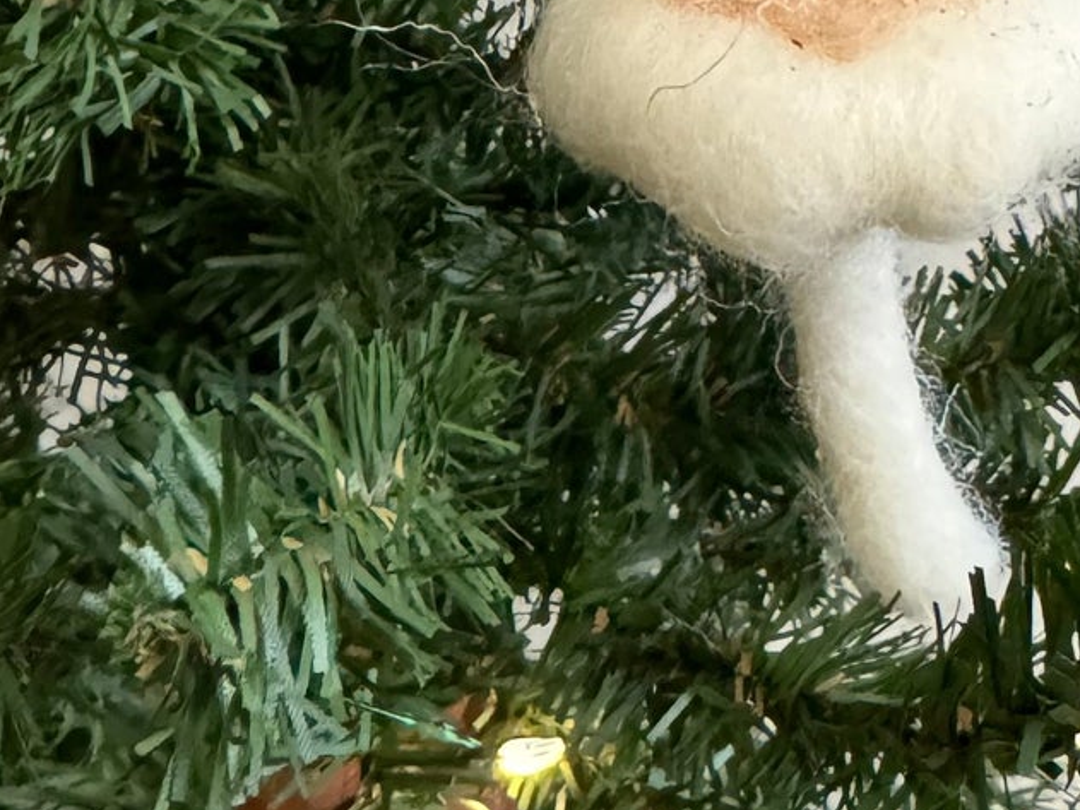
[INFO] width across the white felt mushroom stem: 1.2cm
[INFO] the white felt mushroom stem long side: 3.6cm
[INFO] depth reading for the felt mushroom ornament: 29.5cm
